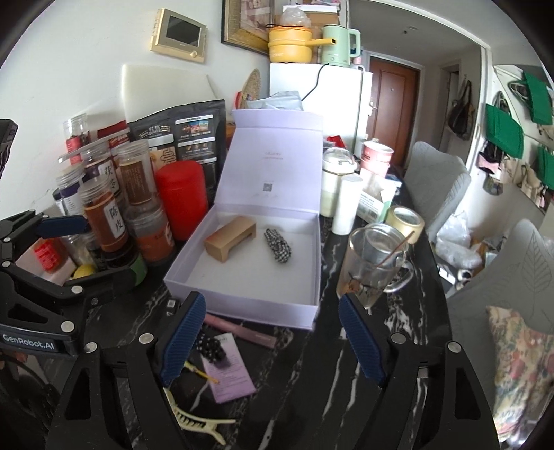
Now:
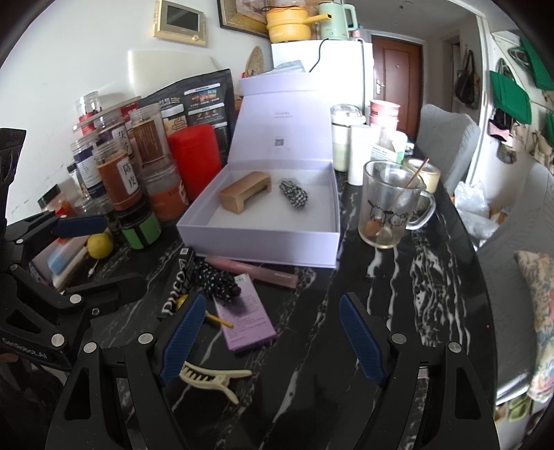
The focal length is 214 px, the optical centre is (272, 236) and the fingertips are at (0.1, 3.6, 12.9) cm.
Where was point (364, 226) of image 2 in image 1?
[343, 286]
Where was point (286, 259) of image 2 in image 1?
[267, 319]
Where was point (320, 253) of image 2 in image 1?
[298, 318]
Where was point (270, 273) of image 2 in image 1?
[252, 334]
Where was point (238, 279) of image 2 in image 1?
[222, 338]
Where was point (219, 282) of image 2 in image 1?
[207, 347]
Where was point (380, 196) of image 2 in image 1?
[360, 271]
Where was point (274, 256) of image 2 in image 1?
[255, 316]
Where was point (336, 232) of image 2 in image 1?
[314, 302]
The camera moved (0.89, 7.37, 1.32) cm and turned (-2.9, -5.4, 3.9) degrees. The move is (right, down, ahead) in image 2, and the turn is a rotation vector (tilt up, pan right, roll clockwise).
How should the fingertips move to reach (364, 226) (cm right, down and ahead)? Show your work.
Same point in image 1: (343, 286)
Lens distortion: too large to triangulate
Depth ≈ 28.8 cm
Right of the camera ≈ 13.3 cm
Down from the camera ≈ -1.4 cm
Offset = (right, down, depth) - fingertips = (13.3, -1.4, 28.8) - (0.1, 3.6, 12.9) = (13.2, -5.0, 15.9) cm
Between the fingers? no
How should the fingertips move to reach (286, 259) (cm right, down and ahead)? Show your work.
Same point in image 1: (267, 319)
Lens distortion: too large to triangulate
Depth ≈ 28.1 cm
Right of the camera = (x - centre x) × depth / focal length = (286 - 272) × 28.1 / 214 = 1.8 cm
Down from the camera = (y - centre y) × depth / focal length = (259 - 236) × 28.1 / 214 = 3.0 cm
Offset = (right, down, depth) - fingertips = (1.8, 3.0, 28.1) - (0.1, 3.6, 12.9) = (1.7, -0.6, 15.2) cm
Between the fingers? no
